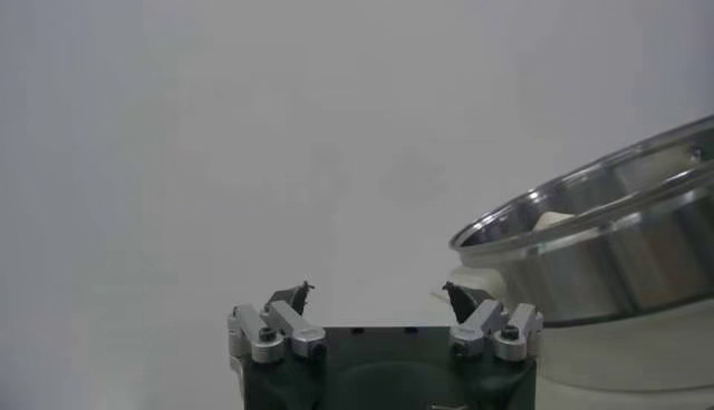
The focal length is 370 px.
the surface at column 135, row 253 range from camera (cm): 63
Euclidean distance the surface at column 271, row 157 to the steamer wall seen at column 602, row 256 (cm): 54
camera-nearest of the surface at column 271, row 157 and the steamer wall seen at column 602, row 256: steamer wall seen at column 602, row 256
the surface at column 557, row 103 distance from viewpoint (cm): 69
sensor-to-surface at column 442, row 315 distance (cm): 66
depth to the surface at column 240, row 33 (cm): 65
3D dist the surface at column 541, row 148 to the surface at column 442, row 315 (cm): 36
